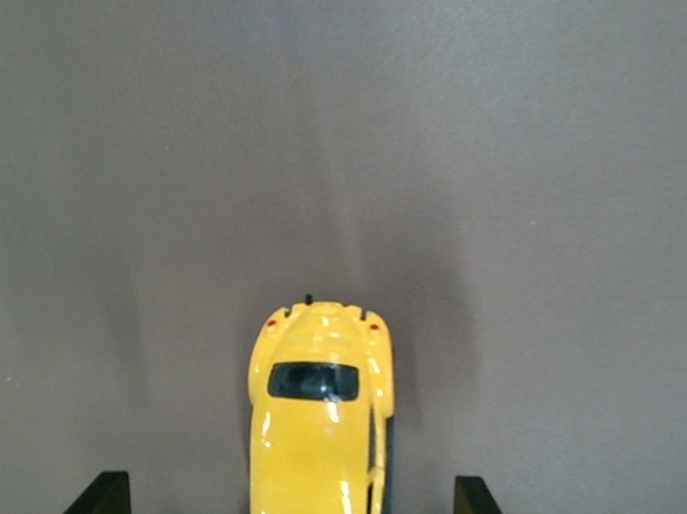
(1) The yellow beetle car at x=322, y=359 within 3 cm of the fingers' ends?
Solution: no
